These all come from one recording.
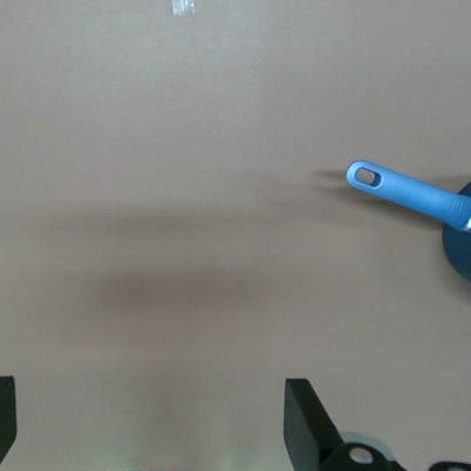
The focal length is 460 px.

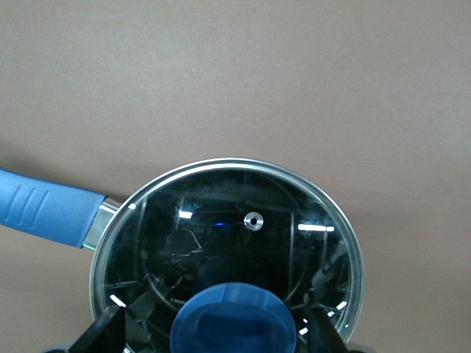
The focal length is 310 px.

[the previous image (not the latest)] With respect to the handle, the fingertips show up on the left side of the frame.
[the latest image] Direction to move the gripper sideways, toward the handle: left.
